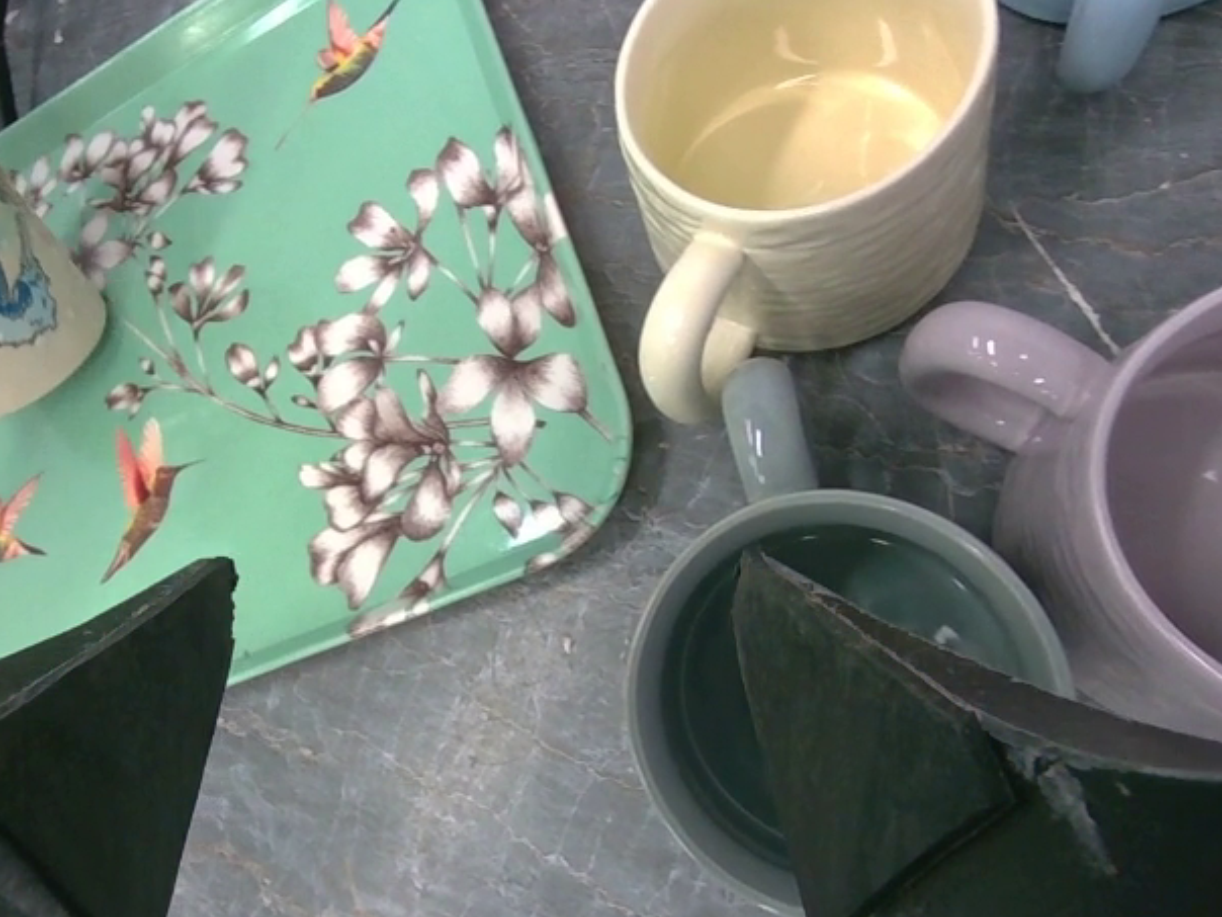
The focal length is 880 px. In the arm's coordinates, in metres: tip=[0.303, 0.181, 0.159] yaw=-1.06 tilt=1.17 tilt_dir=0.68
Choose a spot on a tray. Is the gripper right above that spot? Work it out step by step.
Tray: at (348, 377)
Spot straight below the gripper: (659, 633)
Error right in the picture: about -0.116 m
Error up in the picture: about 0.103 m
Picture right, in the arm's axes = (cos(yaw), sin(yaw)) = (cos(-1.06), sin(-1.06)) = (0.489, -0.872)
Picture up, in the arm's axes = (-sin(yaw), cos(yaw)) = (0.872, 0.489)
Move = error right * picture right + error up * picture up = -0.116 * (0.489, -0.872) + 0.103 * (0.872, 0.489) = (0.033, 0.152) m
New position = tip + move = (0.303, 0.181) + (0.033, 0.152) = (0.336, 0.333) m
Distance to move = sqrt(0.033^2 + 0.152^2) = 0.156 m
Lined up (within 0.02 m)? 0.156 >= 0.02, so no
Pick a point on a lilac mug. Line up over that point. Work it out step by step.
Lilac mug: at (1178, 492)
Spot straight below the gripper: (659, 633)
Error right in the picture: about 0.145 m
Error up in the picture: about 0.033 m
Picture right, in the arm's axes = (cos(yaw), sin(yaw)) = (cos(-1.06), sin(-1.06)) = (0.489, -0.872)
Picture up, in the arm's axes = (-sin(yaw), cos(yaw)) = (0.872, 0.489)
Move = error right * picture right + error up * picture up = 0.145 * (0.489, -0.872) + 0.033 * (0.872, 0.489) = (0.100, -0.110) m
New position = tip + move = (0.303, 0.181) + (0.100, -0.110) = (0.403, 0.071) m
Distance to move = sqrt(0.100^2 + (-0.110)^2) = 0.149 m
Lined up already (within 0.02 m)? 0.149 >= 0.02, so no
